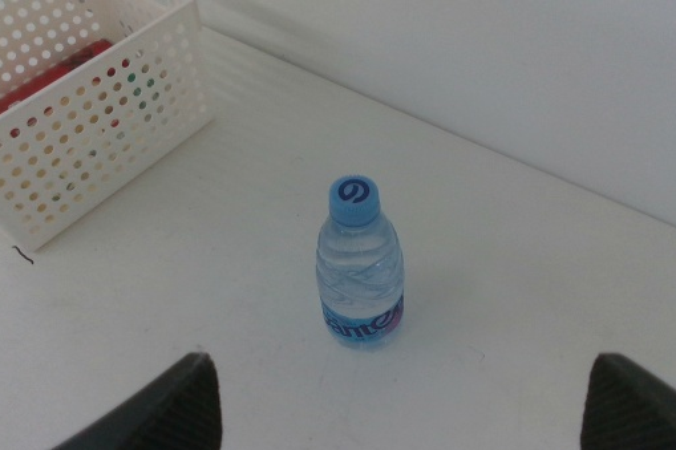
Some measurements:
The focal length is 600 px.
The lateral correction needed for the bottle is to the left.
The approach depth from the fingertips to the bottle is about 0.269 metres.
